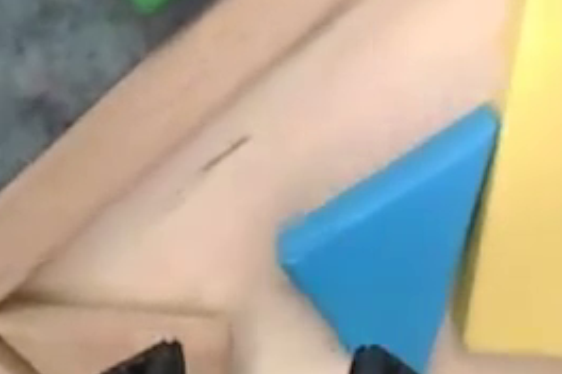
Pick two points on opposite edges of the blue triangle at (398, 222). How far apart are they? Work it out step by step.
True span ≈ 2.0 cm
Edge pixels: (326, 202), (465, 242)
Span in the image = √((465 - 326)² + (242 - 202)²) = 145 px
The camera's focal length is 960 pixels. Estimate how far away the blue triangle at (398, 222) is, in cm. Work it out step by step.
Distance from the camera = focal length · true span / span in the image = 960 · 2.0 / 145 = 13.2 cm
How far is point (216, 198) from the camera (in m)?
0.136
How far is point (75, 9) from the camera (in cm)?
12.6
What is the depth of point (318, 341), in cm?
14.6
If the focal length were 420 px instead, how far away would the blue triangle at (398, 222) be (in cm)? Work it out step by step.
Distance from the camera = focal length · true span / span in the image = 420 · 2.0 / 145 = 5.8 cm
